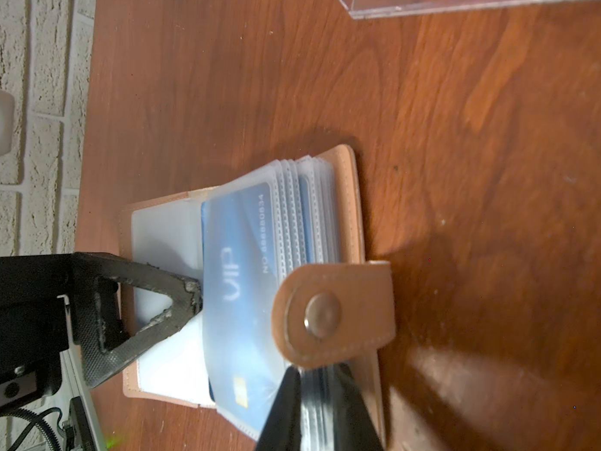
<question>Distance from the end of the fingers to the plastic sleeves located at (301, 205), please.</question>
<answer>About 5.5 cm.</answer>
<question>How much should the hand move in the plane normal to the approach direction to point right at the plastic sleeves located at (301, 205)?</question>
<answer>Left: 0.7 cm / up: 4.7 cm.</answer>
